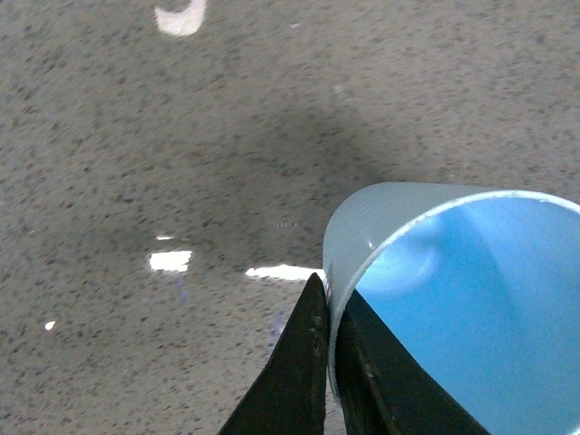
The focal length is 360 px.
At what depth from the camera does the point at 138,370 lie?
0.577ft

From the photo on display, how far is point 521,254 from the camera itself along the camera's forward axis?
0.120 m

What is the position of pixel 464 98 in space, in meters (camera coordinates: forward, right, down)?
(0.191, 0.093, -0.066)

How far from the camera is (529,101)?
0.199 m

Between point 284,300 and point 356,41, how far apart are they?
0.440ft

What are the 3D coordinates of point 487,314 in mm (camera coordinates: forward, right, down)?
(133, 73, 34)

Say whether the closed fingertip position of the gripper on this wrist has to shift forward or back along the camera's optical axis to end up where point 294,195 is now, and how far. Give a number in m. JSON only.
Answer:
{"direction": "forward", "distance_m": 0.078}

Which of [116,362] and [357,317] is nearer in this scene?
[357,317]

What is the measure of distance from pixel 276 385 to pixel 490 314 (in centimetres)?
10.4

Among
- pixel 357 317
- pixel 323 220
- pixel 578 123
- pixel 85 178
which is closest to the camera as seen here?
pixel 357 317

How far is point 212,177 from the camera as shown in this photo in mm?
170

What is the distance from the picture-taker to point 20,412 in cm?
16.8

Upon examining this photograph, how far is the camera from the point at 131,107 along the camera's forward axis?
16.0cm

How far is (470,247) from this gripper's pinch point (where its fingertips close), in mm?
79

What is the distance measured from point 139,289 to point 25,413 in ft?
0.256

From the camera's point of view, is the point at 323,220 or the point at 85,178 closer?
the point at 85,178

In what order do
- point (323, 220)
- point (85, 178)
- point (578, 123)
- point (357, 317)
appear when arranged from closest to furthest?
point (357, 317), point (85, 178), point (323, 220), point (578, 123)

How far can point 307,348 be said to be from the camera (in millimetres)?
70

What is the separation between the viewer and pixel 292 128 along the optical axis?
0.175 meters

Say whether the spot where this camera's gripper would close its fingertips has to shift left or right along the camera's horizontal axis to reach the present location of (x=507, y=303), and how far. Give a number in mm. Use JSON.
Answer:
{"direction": "right", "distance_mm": 67}

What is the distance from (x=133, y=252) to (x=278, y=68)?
0.360 ft

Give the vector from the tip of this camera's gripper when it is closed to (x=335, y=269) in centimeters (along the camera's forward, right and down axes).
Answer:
(-0.7, 0.2, -0.6)

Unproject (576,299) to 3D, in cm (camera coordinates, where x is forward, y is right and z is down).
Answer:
(10.3, 8.3, 2.2)

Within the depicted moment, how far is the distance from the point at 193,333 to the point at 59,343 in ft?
0.199

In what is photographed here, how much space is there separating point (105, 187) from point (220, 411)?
12.7 centimetres

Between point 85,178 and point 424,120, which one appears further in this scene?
point 424,120

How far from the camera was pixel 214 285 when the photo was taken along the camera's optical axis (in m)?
0.178
